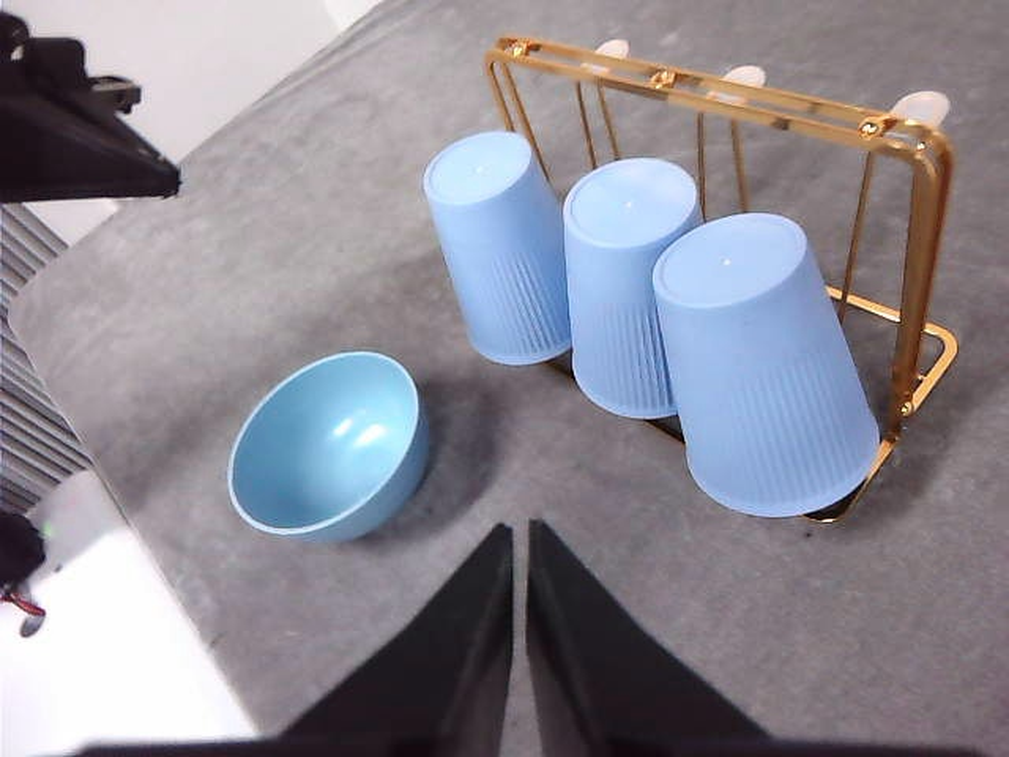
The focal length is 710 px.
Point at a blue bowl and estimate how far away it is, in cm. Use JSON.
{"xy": [328, 447], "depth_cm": 45.2}
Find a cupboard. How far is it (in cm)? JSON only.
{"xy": [923, 240], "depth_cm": 25.0}
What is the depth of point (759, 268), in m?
0.253
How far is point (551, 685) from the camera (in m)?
0.097
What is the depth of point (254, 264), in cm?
63.2
